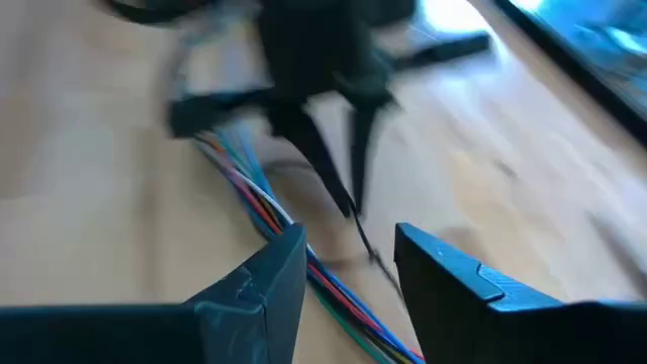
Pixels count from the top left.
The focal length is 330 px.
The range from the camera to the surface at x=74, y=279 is 16.9 centimetres.
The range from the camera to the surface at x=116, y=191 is 20.2 centimetres.
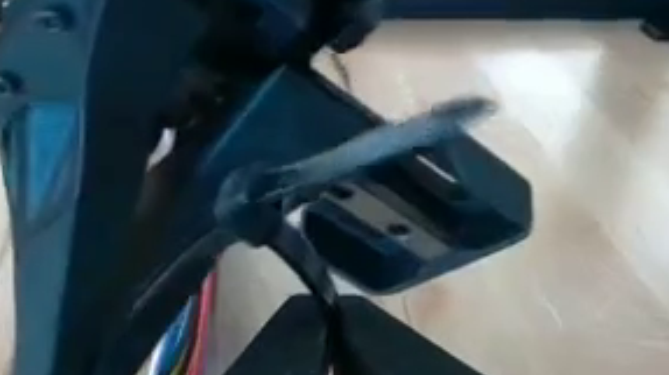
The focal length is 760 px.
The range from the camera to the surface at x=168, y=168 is 14.9 centimetres.
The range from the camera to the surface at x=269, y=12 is 15.3 centimetres.
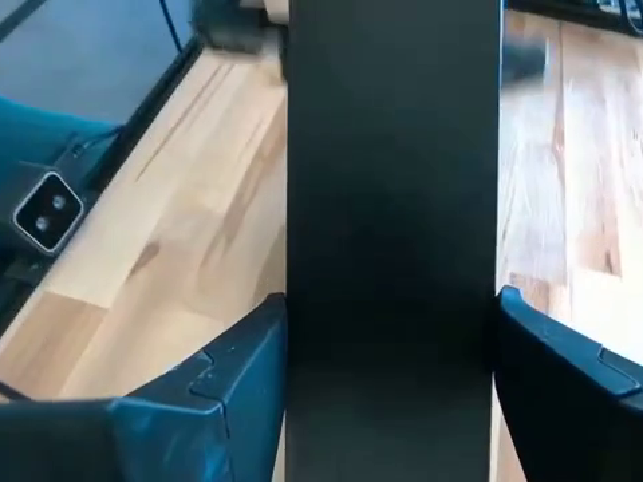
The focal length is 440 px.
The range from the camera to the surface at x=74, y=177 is 33.5 centimetres.
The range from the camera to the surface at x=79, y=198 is 32.4 centimetres.
